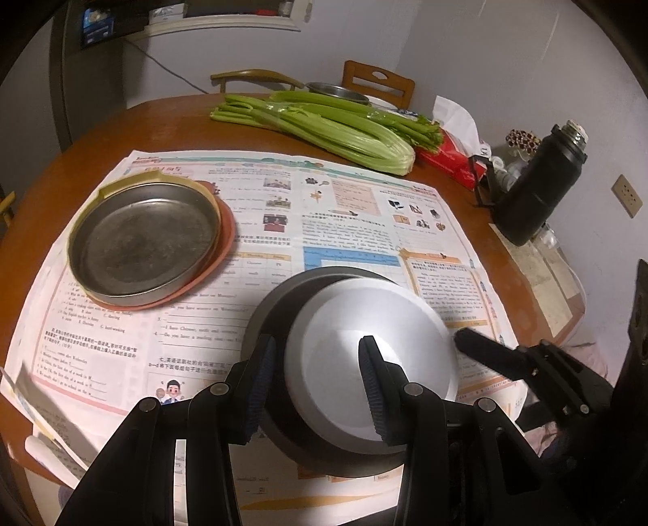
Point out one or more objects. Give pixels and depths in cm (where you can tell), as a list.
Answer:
- flat orange plate [224,246]: 19.3 cm
- dark bowl [275,307]: 15.3 cm
- round wooden table [93,133]
- bright silver plate [331,351]
- black flask [538,189]
- spread newspaper [348,210]: 29.9 cm

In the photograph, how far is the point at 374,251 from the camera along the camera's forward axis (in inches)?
10.56

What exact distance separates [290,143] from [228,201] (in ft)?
0.64

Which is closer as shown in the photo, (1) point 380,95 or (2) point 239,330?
(2) point 239,330

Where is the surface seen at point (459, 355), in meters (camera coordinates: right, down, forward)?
(0.142, 0.080, 0.216)

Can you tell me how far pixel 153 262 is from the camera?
0.561 feet

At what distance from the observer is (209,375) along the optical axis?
6.16 inches

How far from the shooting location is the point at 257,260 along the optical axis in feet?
0.74

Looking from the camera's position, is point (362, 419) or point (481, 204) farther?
point (481, 204)

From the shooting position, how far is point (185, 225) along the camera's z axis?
0.20 meters

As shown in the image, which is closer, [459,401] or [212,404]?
[212,404]

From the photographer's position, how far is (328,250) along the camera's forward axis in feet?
0.83

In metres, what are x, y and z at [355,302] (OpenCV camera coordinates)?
(0.021, 0.015, 0.143)

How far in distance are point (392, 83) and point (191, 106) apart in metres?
1.08

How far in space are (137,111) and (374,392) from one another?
29.71 inches

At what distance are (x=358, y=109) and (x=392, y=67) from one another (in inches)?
47.17

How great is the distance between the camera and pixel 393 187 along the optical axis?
368 mm

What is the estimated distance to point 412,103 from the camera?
1.07 metres
